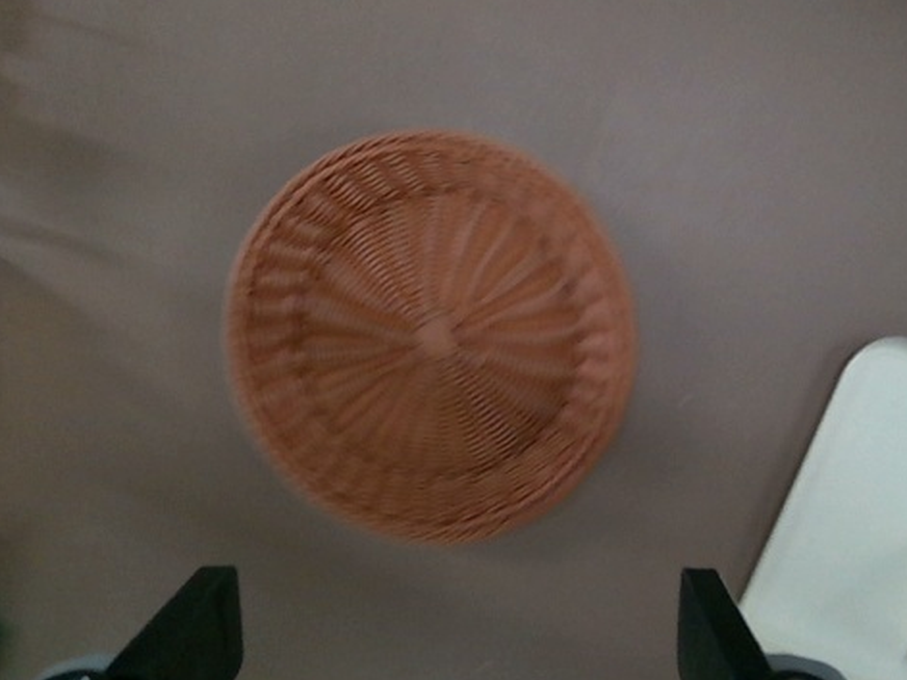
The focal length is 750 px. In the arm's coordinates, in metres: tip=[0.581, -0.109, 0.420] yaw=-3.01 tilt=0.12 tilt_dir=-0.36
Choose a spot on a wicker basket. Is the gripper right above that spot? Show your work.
Wicker basket: at (432, 330)
Where the gripper would land: (558, 351)
Gap right in the picture ≈ -0.096 m
Gap up in the picture ≈ 0.015 m
Picture right, in the arm's axes = (cos(yaw), sin(yaw)) = (cos(-3.01), sin(-3.01)) = (-0.991, -0.131)
Picture up, in the arm's axes = (-sin(yaw), cos(yaw)) = (0.131, -0.991)
Move = gap right * picture right + gap up * picture up = -0.096 * (-0.991, -0.131) + 0.015 * (0.131, -0.991) = (0.097, -0.002) m
New position = tip + move = (0.581, -0.109) + (0.097, -0.002) = (0.678, -0.111) m
Length of the move = sqrt(0.097^2 + (-0.002)^2) = 0.097 m
Lined up (within 0.02 m)? 0.097 >= 0.02, so no
